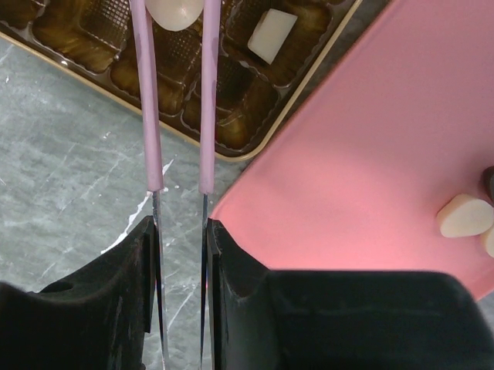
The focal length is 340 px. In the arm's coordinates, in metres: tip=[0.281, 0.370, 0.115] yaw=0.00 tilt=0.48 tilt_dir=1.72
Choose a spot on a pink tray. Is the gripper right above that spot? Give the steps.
Pink tray: pixel (387, 146)
Going straight down, the gripper lands at: (201, 154)
Gap right in the picture: about 0.131 m
Gap up in the picture: about 0.008 m
Picture right, in the arm's axes = (cos(yaw), sin(yaw)) = (cos(0.00), sin(0.00)) = (1.000, 0.000)
Picture up, in the arm's axes = (-sin(yaw), cos(yaw)) = (0.000, 1.000)
Move = gap right * picture right + gap up * picture up = 0.131 * (1.000, 0.000) + 0.008 * (0.000, 1.000) = (0.131, 0.008) m
Target = tip + move = (0.281, 0.370) + (0.131, 0.008) = (0.412, 0.378) m
Distance to move = sqrt(0.131^2 + 0.008^2) = 0.131 m
Lined up (within 0.02 m)? 0.131 >= 0.02, so no
